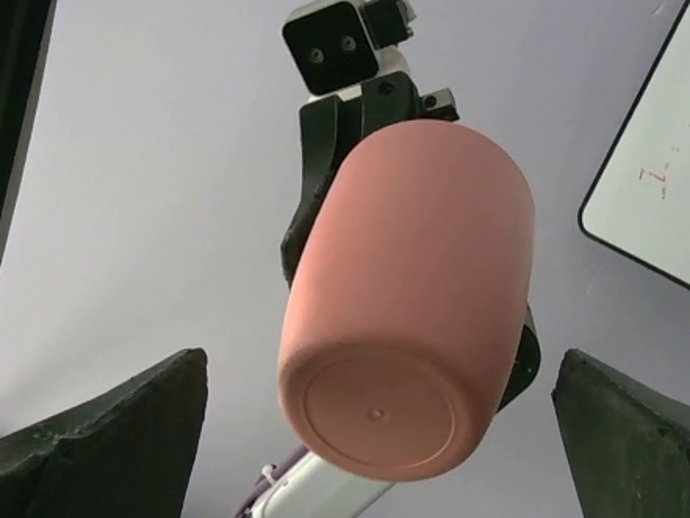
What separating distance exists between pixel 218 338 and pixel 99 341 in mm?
172

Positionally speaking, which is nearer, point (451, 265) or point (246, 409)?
point (451, 265)

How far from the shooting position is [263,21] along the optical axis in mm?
708

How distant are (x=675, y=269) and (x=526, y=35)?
289mm

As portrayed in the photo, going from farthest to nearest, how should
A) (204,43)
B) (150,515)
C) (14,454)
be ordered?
(204,43) → (150,515) → (14,454)

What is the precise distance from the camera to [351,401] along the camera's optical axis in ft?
0.491

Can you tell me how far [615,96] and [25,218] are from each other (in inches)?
29.12

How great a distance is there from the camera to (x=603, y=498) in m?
0.112

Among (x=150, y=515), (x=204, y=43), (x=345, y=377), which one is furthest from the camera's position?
(x=204, y=43)

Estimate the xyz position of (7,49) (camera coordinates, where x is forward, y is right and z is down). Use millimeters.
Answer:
(2162, -1143, -710)

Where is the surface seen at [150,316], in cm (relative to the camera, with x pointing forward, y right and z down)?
(81.5, -25.2, 7.6)

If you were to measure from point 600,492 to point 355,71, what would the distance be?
25.1cm

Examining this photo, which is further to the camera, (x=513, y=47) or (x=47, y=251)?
(x=47, y=251)

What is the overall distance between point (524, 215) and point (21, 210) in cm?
80.7

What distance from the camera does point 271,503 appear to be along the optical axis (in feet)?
1.378

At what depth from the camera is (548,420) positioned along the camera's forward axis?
0.724 metres

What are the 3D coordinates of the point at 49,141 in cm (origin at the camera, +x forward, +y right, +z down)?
(79.8, -37.1, -14.7)

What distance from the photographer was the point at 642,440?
94 mm

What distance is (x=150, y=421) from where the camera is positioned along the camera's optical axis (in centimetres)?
11.5

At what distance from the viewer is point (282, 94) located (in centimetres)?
72.0

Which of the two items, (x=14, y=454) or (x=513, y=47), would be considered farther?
(x=513, y=47)

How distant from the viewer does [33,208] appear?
2.697 feet

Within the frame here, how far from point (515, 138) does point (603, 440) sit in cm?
60.0
